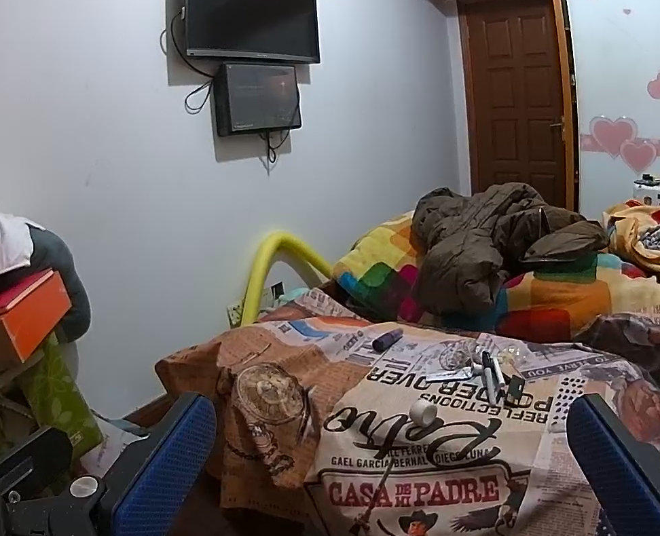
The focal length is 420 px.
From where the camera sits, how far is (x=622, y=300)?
2.347ft

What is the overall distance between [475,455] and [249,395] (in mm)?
386

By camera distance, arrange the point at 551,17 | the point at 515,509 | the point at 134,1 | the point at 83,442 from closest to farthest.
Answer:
the point at 515,509 → the point at 83,442 → the point at 134,1 → the point at 551,17

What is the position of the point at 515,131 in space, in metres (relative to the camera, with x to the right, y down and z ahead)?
(1.377, -1.061, 2.843)

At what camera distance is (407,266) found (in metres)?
1.152

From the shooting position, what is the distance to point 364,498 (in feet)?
1.767

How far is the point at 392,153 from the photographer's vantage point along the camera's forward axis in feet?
8.058

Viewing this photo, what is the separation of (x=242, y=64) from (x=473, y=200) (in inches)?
41.69

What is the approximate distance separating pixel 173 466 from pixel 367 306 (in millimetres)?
1097

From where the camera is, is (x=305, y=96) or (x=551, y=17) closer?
(x=305, y=96)

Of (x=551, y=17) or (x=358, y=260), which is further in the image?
(x=551, y=17)

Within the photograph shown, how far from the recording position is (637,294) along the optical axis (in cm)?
70.7

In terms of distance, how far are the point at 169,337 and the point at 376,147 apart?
1539 mm

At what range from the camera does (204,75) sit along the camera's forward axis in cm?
144.9

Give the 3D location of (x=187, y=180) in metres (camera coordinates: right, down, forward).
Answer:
(-0.536, -0.322, 1.473)

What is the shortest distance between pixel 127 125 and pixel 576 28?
2.341 metres

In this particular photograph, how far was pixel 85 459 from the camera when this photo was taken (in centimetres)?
97.4

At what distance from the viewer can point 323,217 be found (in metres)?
2.057

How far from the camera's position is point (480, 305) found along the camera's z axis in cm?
82.0

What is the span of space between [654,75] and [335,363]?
7.570 ft

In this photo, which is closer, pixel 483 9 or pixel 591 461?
pixel 591 461

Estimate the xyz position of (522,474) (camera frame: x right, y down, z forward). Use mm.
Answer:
(240, 267, 448)

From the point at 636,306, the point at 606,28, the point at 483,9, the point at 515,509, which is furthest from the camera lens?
the point at 483,9
